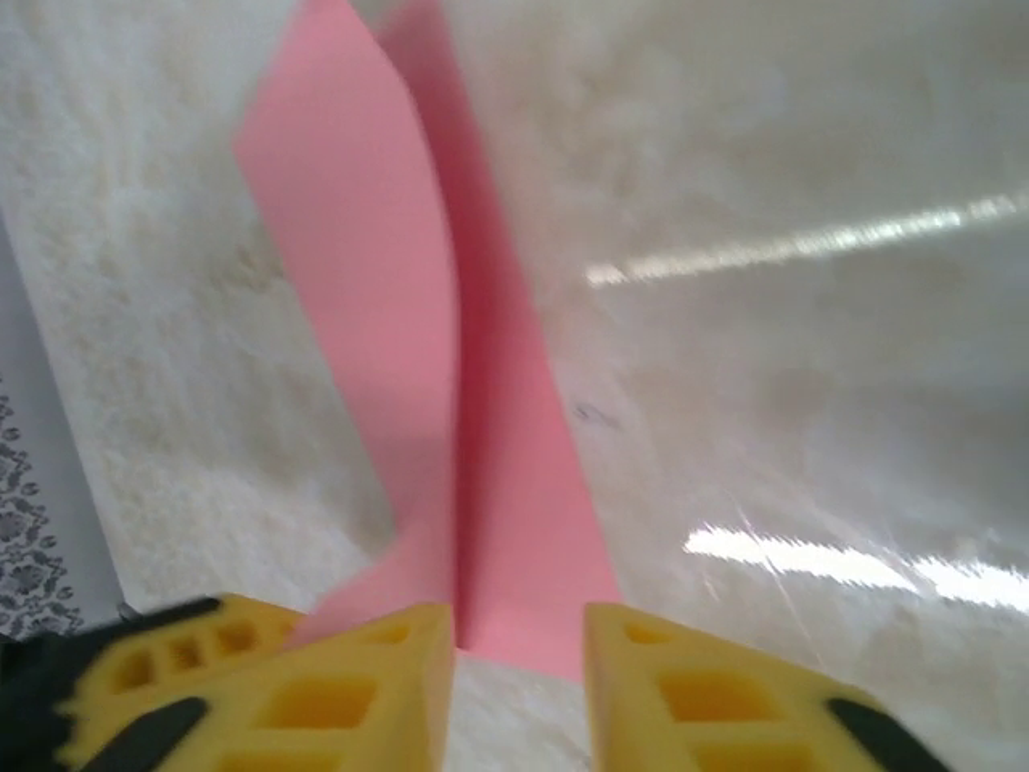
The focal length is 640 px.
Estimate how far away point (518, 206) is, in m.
0.151
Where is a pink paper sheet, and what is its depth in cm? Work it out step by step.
Pixel: (370, 180)
Edge pixels: (387, 33), (459, 643)
Apparent size = sqrt((459 - 387)^2 + (643 - 33)^2) = 614 px
Real size: about 19.0 cm
Depth = focal length * real size / apparent size = 640 * 19.0 / 614 = 19.8 cm
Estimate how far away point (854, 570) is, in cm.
11.7
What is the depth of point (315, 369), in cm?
24.0
